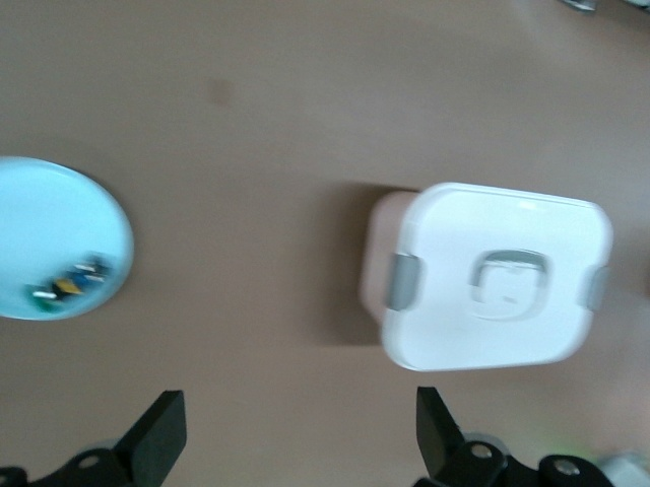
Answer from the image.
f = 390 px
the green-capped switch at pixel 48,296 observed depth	43.8 cm
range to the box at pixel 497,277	49.3 cm
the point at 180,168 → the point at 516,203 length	41.3 cm
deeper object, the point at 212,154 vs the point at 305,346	the point at 305,346
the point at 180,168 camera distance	48.5 cm
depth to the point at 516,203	47.4 cm
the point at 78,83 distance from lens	43.0 cm
